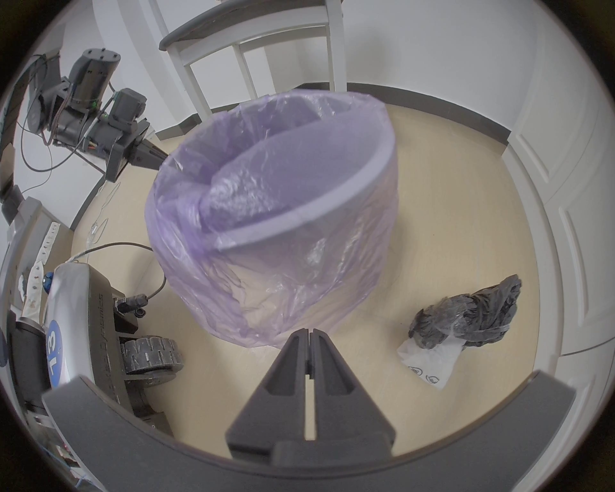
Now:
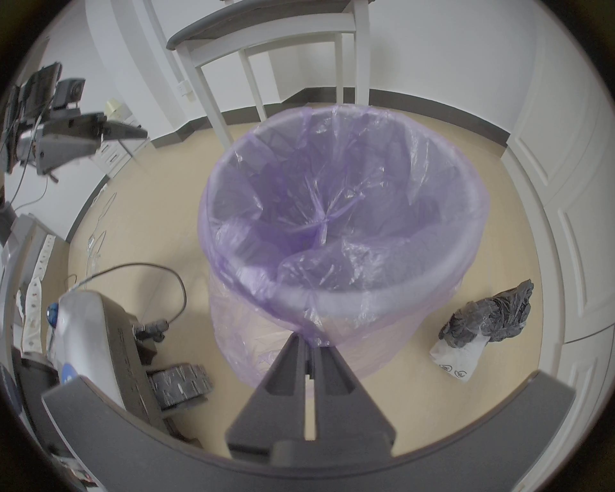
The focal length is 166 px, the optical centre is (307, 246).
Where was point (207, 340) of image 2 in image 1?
[183, 318]
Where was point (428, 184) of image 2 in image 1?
[368, 155]
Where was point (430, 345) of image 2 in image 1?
[398, 343]
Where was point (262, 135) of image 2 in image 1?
[223, 123]
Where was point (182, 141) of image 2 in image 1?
[184, 133]
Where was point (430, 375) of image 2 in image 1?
[398, 377]
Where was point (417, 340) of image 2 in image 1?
[385, 336]
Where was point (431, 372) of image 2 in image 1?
[400, 374]
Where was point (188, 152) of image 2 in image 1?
hidden
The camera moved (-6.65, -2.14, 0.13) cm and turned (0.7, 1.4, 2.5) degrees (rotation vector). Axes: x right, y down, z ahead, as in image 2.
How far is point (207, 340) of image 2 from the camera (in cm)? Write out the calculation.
In image 1: (183, 318)
Lens distortion: too large to triangulate
Depth ~ 28.9 cm
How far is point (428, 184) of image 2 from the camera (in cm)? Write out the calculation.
In image 1: (368, 155)
Lens distortion: too large to triangulate
Depth ~ 12.8 cm
